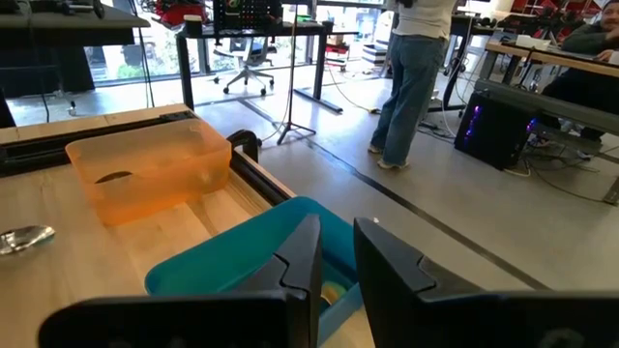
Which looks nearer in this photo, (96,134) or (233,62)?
(96,134)

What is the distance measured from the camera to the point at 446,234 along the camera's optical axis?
1740 millimetres

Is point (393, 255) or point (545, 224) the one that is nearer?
point (393, 255)

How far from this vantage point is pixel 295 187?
78.61 inches

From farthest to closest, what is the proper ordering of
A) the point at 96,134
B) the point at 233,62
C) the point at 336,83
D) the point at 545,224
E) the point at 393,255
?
the point at 336,83, the point at 233,62, the point at 545,224, the point at 96,134, the point at 393,255

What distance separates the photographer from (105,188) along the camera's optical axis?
360 millimetres

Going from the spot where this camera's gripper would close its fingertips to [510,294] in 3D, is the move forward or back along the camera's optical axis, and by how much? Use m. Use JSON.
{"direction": "back", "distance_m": 0.071}

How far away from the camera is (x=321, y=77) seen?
333.4 cm

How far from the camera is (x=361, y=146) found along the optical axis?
2586 mm

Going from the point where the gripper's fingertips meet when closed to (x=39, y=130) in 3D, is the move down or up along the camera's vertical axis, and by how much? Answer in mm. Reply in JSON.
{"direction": "up", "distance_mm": 96}

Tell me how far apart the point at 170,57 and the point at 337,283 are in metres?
3.415

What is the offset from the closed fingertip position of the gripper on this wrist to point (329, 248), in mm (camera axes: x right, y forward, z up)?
(5, 250, -67)

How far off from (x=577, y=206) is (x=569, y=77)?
1.051 meters

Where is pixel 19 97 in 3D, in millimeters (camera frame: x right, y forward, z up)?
(-2301, 2417, 602)

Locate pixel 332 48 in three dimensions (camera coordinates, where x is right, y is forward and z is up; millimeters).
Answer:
(220, 4113, 1652)

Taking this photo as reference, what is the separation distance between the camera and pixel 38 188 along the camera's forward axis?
426 millimetres

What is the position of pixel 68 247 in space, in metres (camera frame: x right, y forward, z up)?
(-0.276, 0.346, -0.082)

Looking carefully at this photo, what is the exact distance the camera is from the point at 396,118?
212.0 centimetres

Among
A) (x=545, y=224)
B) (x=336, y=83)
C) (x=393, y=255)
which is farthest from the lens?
(x=336, y=83)

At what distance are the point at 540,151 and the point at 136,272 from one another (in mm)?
3326

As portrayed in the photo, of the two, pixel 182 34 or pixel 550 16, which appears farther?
pixel 550 16

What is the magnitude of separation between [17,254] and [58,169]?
0.583ft

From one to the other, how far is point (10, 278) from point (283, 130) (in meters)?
2.341

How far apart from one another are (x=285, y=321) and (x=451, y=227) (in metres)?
1.947

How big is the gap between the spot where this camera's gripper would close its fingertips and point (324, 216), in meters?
0.243

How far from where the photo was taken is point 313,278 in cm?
6.6

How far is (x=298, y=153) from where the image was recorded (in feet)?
7.832
